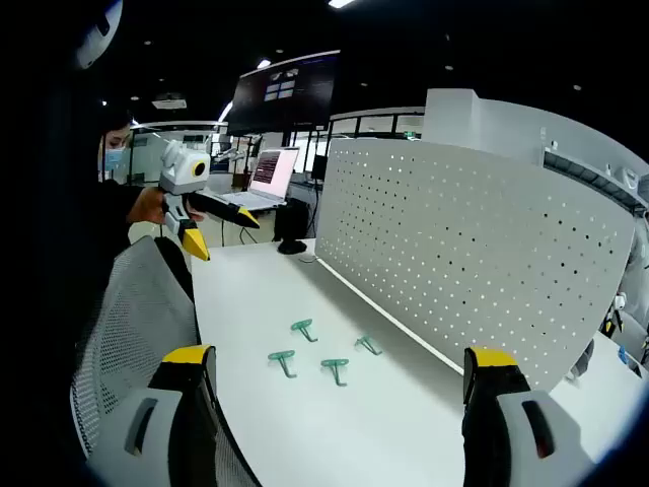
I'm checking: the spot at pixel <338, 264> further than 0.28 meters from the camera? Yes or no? yes
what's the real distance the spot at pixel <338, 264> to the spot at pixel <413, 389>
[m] 0.382
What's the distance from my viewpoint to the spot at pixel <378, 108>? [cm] 364.0
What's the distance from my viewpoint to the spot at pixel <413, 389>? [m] 0.275
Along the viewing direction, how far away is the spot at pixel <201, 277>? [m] 0.465
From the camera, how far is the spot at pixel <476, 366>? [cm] 7.2
